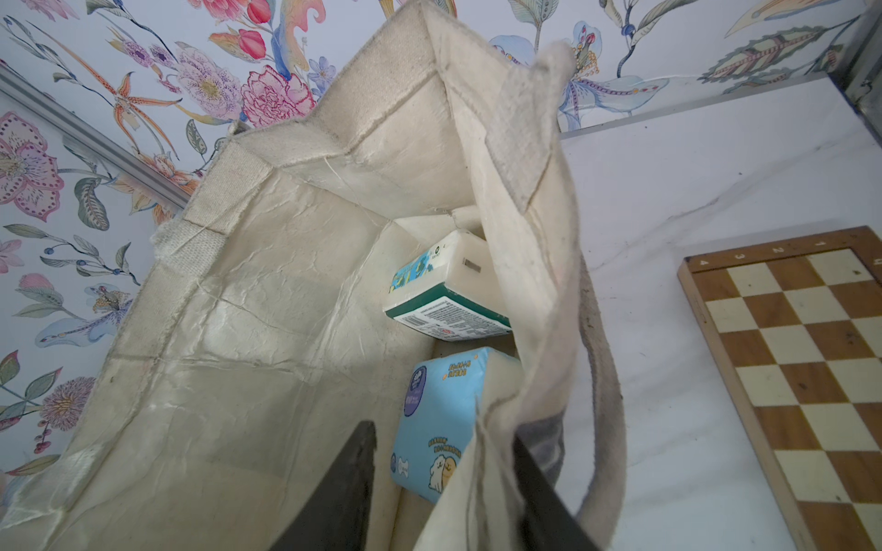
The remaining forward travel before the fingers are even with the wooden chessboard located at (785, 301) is 5.7 in.
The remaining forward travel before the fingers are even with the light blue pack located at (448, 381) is 4.7 in.
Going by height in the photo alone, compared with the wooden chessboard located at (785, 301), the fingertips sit lower.
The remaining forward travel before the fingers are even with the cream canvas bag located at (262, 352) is 5.7 in.
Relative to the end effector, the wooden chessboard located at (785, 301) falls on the right.
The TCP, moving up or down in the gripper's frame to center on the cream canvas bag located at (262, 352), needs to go 3.8 in down.
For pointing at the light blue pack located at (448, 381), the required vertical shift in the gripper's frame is down.
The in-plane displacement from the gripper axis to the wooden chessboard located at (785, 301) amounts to 10.9 in to the right and 1.8 in down.
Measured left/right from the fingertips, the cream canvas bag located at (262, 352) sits 5.8 in to the left.
